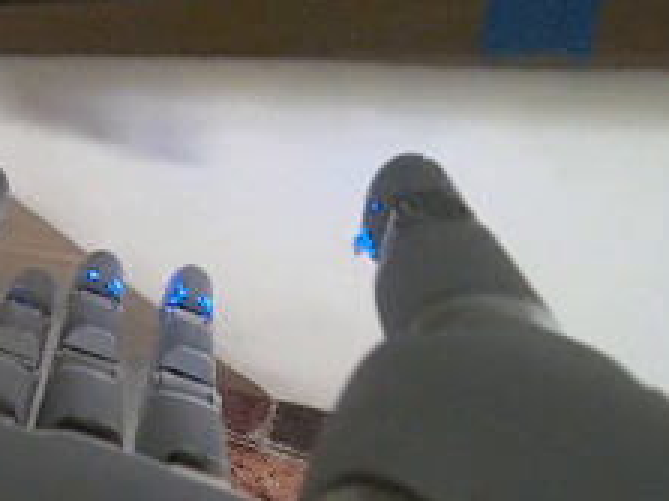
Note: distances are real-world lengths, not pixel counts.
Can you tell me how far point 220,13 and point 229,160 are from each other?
0.061 meters

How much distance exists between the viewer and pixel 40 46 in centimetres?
20.7

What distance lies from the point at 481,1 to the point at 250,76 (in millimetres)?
62

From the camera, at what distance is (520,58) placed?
18.0 cm

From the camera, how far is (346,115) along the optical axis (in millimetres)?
210

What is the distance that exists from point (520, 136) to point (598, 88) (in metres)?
0.028

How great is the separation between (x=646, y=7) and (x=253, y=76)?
0.306 feet

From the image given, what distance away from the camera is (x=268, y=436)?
34.81 inches

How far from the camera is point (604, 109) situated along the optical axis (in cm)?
19.1

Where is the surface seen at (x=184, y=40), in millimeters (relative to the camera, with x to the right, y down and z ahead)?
(-46, -58, 198)

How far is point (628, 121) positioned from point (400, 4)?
0.062 m

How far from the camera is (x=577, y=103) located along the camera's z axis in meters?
0.190

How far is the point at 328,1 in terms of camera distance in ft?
0.638

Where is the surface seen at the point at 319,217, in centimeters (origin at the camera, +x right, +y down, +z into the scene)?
(-0.9, -1.2, 28.4)

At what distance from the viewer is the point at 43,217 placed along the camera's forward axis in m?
0.354

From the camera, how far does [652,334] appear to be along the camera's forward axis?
0.335 m

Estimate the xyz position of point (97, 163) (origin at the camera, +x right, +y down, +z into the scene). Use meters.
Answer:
(-0.102, -0.035, 0.273)

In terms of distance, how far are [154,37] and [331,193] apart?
0.092 m
